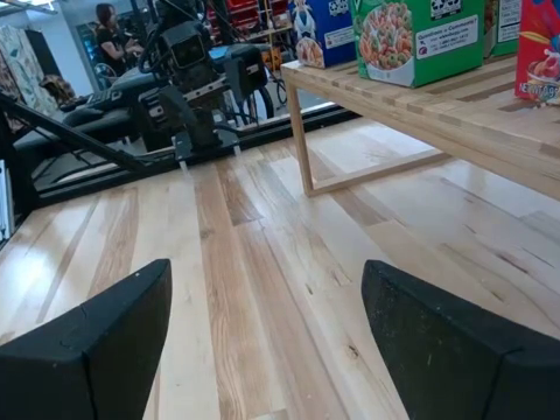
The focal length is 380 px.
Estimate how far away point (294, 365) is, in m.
0.28
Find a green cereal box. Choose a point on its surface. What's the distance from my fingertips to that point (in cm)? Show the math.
Where the fingertips would meet: pixel (270, 277), depth ~ 10.9 cm
Green cereal box: pixel (420, 42), depth ~ 20.4 cm
Forward = object depth - fingertip depth = 20.4 - 10.9 = 9.5 cm
Right of the fingertips ~ 9.1 cm
Down from the fingertips ~ -11.1 cm
Total distance = sqrt(forward**2 + right**2 + down**2) = sqrt(9.5**2 + 9.1**2 + (-11.1)**2) = 17.2 cm
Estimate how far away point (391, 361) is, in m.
0.09
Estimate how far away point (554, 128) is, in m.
0.13
